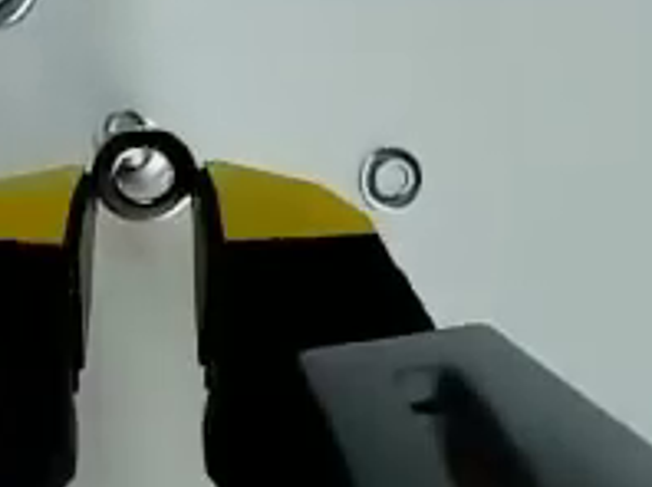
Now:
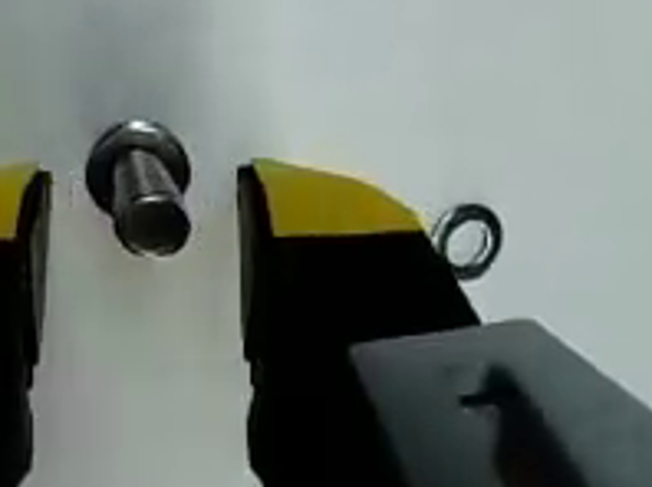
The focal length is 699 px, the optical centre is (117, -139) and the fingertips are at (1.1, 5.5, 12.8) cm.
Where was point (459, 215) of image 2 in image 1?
[381, 156]
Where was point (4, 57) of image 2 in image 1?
[20, 93]
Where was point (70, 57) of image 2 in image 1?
[64, 88]
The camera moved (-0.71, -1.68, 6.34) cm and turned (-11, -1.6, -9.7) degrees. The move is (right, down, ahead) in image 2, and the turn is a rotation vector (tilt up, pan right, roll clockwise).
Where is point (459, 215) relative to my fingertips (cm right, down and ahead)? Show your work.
Match in image 1: (381, 156)
Lens distortion: too large to triangulate
Depth by eye ≈ 12.9 cm
Right of the camera ≈ 7.7 cm
Down from the camera ≈ 8.0 cm
Offset = (right, down, depth) − fingertips = (7.7, 8.0, 12.9) − (1.1, 5.5, 12.8) = (6.6, 2.5, 0.1) cm
Would closing now pinch that exact spot? no
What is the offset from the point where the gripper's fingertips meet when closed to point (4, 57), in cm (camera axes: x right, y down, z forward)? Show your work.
Match in image 1: (20, 93)
Lens distortion: small
With the camera's turn undone = (20, 93) rotated by (11, 1.6, 9.7) degrees = (18, -66)
Parallax in y = -66 − 57 = -123 px
Pixels from centre = -66 − (-139) = 73 px
Depth = (focal length × move down − pixels from centre × move ahead) ÷ parallax = (699 × (-1.68) − 73 × 6.34) ÷ (-123) = (-1174.32 − 462.82) ÷ (-123) = -1637.14 ÷ (-123) = 13.3 cm
Right of the camera ≈ -2.2 cm
Down from the camera ≈ 3.9 cm
Offset = (right, down, depth) − fingertips = (-2.2, 3.9, 13.3) − (1.1, 5.5, 12.8) = (-3.3, -1.6, 0.5) cm
Would closing now pinch that exact spot? maybe
